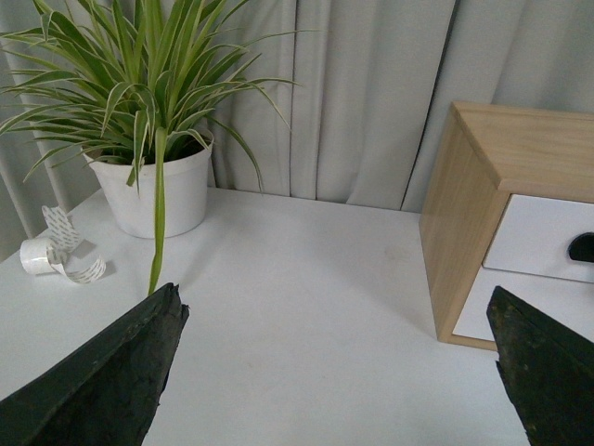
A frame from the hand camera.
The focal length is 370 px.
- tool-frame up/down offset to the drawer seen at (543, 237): 10 centimetres down.
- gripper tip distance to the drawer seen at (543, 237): 31 centimetres.
